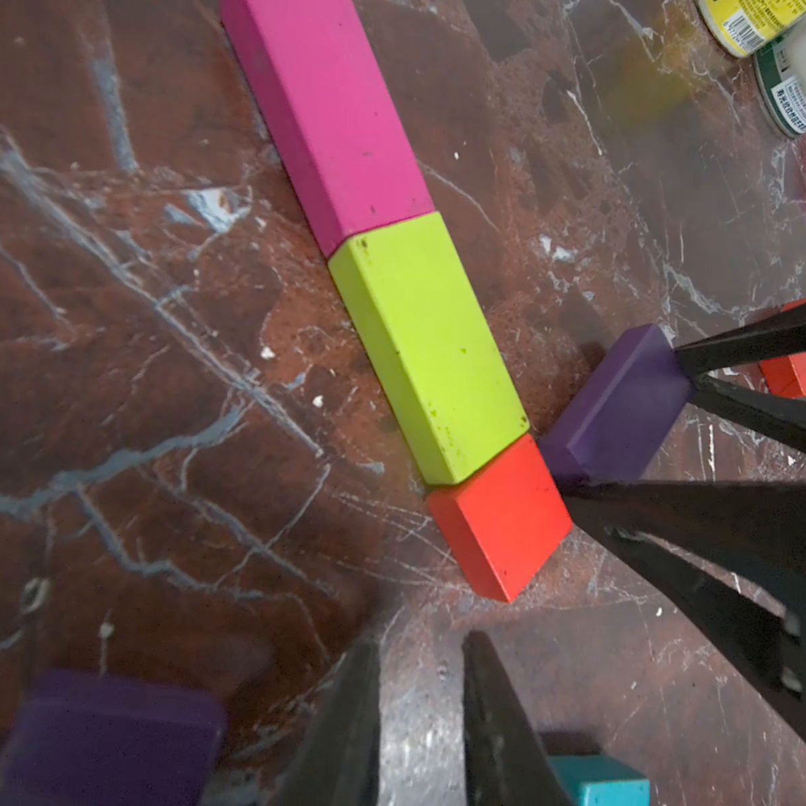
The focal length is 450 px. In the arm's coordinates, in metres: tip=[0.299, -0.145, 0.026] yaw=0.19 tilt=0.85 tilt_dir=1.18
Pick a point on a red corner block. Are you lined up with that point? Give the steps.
Red corner block: pixel (504, 522)
Where the gripper would land if lowered vertically: (386, 638)
Offset right in the picture ≈ 0.025 m
Offset up in the picture ≈ 0.026 m
Picture right, in the arm's axes = (cos(yaw), sin(yaw)) = (cos(0.19), sin(0.19)) = (0.982, 0.189)
Picture up, in the arm's axes = (-sin(yaw), cos(yaw)) = (-0.189, 0.982)
Move = offset right · picture right + offset up · picture up = 0.025 · (0.982, 0.189) + 0.026 · (-0.189, 0.982) = (0.020, 0.030) m
Goal = tip + move = (0.299, -0.145) + (0.020, 0.030) = (0.319, -0.115) m
Distance to move = √(0.020² + 0.030²) = 0.036 m
Lined up (within 0.02 m)? 0.036 ≥ 0.02, so no
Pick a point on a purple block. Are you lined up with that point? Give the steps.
Purple block: pixel (607, 434)
Where the gripper would land if lowered vertically: (386, 638)
Offset right in the picture ≈ 0.067 m
Offset up in the picture ≈ 0.049 m
Picture right, in the arm's axes = (cos(yaw), sin(yaw)) = (cos(0.19), sin(0.19)) = (0.982, 0.189)
Picture up, in the arm's axes = (-sin(yaw), cos(yaw)) = (-0.189, 0.982)
Move = offset right · picture right + offset up · picture up = 0.067 · (0.982, 0.189) + 0.049 · (-0.189, 0.982) = (0.057, 0.061) m
Goal = tip + move = (0.299, -0.145) + (0.057, 0.061) = (0.356, -0.084) m
Distance to move = √(0.057² + 0.061²) = 0.083 m
Lined up (within 0.02 m)? 0.083 ≥ 0.02, so no
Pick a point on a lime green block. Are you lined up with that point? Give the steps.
Lime green block: pixel (396, 266)
Where the gripper would land if lowered vertically: (386, 638)
Offset right in the picture ≈ -0.007 m, after correcting for the viewing angle (in raw pixels, the point is right of the landing spot)
Offset up in the picture ≈ 0.082 m
Picture right, in the arm's axes = (cos(yaw), sin(yaw)) = (cos(0.19), sin(0.19)) = (0.982, 0.189)
Picture up, in the arm's axes = (-sin(yaw), cos(yaw)) = (-0.189, 0.982)
Move = offset right · picture right + offset up · picture up = -0.007 · (0.982, 0.189) + 0.082 · (-0.189, 0.982) = (-0.022, 0.079) m
Goal = tip + move = (0.299, -0.145) + (-0.022, 0.079) = (0.277, -0.066) m
Distance to move = √((-0.022)² + 0.079²) = 0.082 m
Lined up (within 0.02 m)? 0.082 ≥ 0.02, so no
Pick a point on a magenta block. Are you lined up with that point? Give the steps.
Magenta block: pixel (302, 46)
Where the gripper would land if lowered vertically: (386, 638)
Offset right in the picture ≈ -0.033 m
Offset up in the picture ≈ 0.125 m
Picture right, in the arm's axes = (cos(yaw), sin(yaw)) = (cos(0.19), sin(0.19)) = (0.982, 0.189)
Picture up, in the arm's axes = (-sin(yaw), cos(yaw)) = (-0.189, 0.982)
Move = offset right · picture right + offset up · picture up = -0.033 · (0.982, 0.189) + 0.125 · (-0.189, 0.982) = (-0.056, 0.117) m
Goal = tip + move = (0.299, -0.145) + (-0.056, 0.117) = (0.243, -0.028) m
Distance to move = √((-0.056)² + 0.117²) = 0.130 m
Lined up (within 0.02 m)? 0.130 ≥ 0.02, so no
